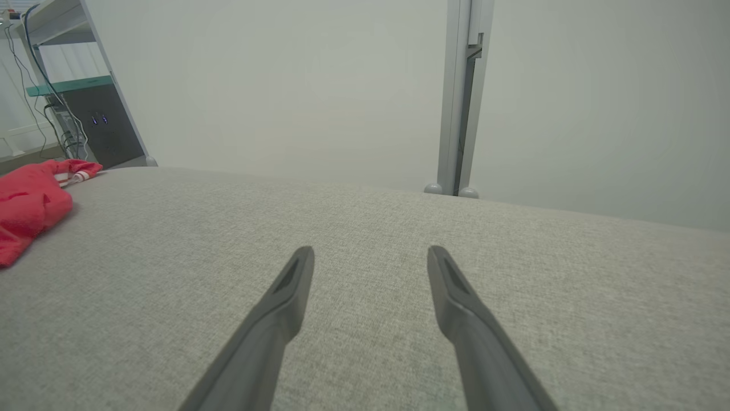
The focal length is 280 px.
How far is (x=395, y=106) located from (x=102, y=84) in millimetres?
1793

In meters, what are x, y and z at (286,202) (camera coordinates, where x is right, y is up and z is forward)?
(-0.073, 0.024, 0.258)

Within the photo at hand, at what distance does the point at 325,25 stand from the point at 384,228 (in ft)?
1.627

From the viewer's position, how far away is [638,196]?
0.448 metres

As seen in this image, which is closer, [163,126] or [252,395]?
[252,395]

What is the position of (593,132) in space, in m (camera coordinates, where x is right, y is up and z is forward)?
(0.360, 0.152, 0.433)

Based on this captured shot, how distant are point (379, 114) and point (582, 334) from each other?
527mm

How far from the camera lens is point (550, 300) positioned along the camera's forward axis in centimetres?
13.4

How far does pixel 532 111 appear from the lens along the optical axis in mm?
455

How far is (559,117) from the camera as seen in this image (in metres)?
0.443

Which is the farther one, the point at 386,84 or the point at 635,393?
the point at 386,84

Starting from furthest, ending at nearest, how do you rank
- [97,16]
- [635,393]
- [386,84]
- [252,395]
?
[97,16], [386,84], [635,393], [252,395]

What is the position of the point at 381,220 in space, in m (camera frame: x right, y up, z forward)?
(0.012, 0.007, 0.217)

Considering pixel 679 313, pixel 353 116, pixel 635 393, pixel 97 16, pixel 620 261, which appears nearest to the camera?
pixel 635 393

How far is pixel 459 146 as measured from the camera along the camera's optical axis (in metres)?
0.542

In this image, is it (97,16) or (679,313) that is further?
(97,16)

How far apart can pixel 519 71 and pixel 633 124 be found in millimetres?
186

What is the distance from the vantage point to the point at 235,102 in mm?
681

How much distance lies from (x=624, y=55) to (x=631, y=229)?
345mm

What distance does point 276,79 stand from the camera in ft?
1.993

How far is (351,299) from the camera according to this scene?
0.460ft

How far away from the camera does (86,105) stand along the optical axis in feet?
4.515
